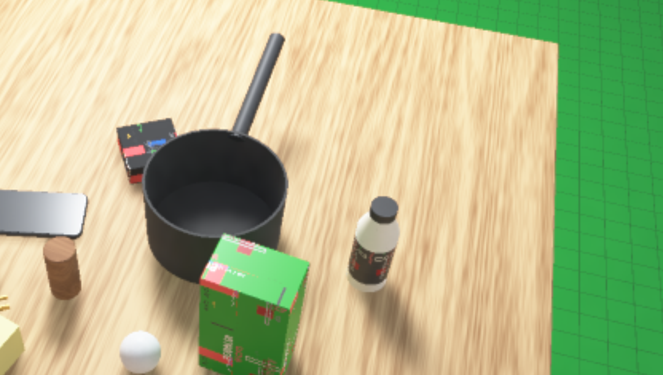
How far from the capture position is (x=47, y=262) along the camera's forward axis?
0.931 meters

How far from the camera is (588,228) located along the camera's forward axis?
2.134 m

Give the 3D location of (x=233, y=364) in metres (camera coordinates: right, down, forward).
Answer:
(-0.104, 0.188, 0.922)

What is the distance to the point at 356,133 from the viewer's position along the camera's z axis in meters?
1.221

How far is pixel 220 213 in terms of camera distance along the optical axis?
109.1 cm

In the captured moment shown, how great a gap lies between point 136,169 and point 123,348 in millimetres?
267

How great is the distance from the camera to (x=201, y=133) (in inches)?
41.63

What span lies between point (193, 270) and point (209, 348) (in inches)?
4.62

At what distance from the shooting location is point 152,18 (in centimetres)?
133.7

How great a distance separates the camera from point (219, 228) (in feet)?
3.522

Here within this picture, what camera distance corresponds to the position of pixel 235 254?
85.1cm

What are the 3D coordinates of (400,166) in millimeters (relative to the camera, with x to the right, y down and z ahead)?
(90, -28, 1189)

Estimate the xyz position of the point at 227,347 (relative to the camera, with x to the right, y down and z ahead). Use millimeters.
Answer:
(-108, 166, 901)

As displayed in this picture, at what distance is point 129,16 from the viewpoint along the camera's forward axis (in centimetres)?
133.3
